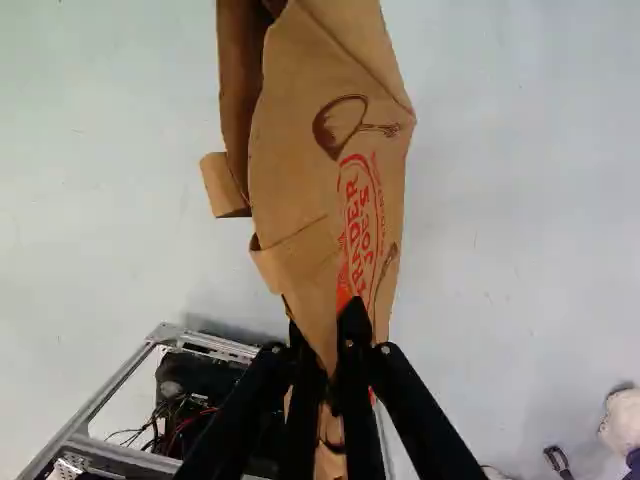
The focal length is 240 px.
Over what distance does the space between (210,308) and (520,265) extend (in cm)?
77.7

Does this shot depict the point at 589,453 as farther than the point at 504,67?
Yes

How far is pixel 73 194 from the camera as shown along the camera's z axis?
0.514 m

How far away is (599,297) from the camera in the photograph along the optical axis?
0.600 metres

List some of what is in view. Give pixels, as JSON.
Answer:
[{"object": "creased brown paper bag", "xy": [301, 131]}]

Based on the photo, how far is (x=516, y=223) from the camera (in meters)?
0.529

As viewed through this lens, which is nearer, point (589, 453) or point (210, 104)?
point (210, 104)

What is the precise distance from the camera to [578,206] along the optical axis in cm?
51.6

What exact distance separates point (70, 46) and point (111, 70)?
8.8 centimetres

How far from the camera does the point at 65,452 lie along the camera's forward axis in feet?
1.028

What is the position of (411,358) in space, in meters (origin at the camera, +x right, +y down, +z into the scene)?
(0.233, 0.308, 0.669)

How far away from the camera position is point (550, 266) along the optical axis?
1.861ft

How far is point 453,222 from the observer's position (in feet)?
1.735

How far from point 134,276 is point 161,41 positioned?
50.6 cm

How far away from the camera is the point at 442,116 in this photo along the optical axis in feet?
1.492

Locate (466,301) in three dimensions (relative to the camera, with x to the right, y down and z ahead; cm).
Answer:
(34.8, 13.3, 60.1)

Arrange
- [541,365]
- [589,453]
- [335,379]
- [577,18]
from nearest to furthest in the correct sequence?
[335,379], [577,18], [541,365], [589,453]

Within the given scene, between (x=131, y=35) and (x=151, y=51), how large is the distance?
0.140 feet
